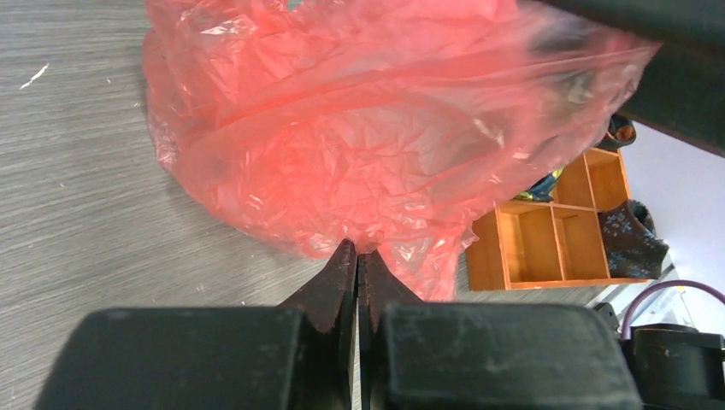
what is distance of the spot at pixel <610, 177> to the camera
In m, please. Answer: 0.510 meters.
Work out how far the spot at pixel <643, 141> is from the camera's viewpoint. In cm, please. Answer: 56.9 centimeters.
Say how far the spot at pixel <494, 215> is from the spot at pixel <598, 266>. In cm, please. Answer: 17.7 centimeters.
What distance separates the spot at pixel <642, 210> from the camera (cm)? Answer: 45.8 centimeters.
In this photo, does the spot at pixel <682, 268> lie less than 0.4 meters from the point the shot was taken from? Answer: No.
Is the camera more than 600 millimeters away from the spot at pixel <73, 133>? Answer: No.
